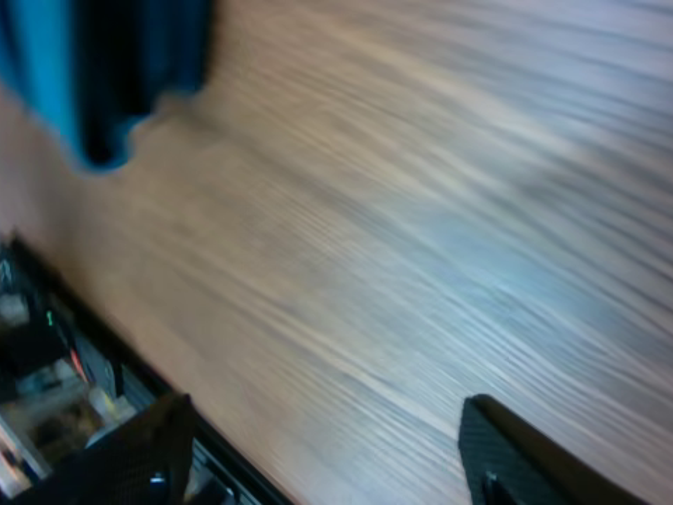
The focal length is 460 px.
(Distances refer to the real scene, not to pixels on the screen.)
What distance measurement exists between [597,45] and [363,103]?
9.0 centimetres

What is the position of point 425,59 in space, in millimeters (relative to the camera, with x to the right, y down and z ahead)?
(34, -74, 175)

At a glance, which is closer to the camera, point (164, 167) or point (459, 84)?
point (459, 84)

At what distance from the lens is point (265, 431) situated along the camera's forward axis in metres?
0.37

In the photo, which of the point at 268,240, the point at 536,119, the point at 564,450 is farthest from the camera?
the point at 268,240

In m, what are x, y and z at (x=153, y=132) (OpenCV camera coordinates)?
(-0.124, -0.081, 0.303)

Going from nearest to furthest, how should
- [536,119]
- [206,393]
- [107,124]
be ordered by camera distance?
1. [536,119]
2. [107,124]
3. [206,393]

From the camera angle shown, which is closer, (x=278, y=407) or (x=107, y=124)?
(x=107, y=124)

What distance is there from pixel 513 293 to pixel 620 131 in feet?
0.24

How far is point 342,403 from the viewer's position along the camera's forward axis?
291 mm

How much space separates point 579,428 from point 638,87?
139 mm

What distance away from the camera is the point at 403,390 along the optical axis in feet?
0.83

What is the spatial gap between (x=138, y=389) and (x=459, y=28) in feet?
1.45

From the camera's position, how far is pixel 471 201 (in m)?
0.19

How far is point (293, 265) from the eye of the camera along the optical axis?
10.57 inches

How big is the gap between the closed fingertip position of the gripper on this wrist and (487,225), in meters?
0.12

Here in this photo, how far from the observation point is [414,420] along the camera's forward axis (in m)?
0.26

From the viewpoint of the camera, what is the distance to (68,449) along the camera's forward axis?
1.678 feet

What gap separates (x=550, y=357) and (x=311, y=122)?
5.89 inches

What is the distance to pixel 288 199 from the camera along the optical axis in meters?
0.25

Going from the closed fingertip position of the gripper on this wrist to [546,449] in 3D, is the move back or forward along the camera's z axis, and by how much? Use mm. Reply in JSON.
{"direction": "back", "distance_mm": 27}

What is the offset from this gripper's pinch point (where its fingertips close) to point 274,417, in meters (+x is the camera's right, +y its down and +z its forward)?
(-0.046, 0.093, 0.256)

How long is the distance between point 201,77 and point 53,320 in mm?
365

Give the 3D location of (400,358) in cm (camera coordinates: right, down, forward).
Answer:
(3.4, 5.7, 24.5)

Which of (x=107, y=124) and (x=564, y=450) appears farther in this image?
(x=107, y=124)

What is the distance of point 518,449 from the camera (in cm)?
6.9

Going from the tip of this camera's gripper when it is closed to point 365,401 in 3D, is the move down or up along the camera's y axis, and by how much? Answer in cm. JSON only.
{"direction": "down", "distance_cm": 5.6}
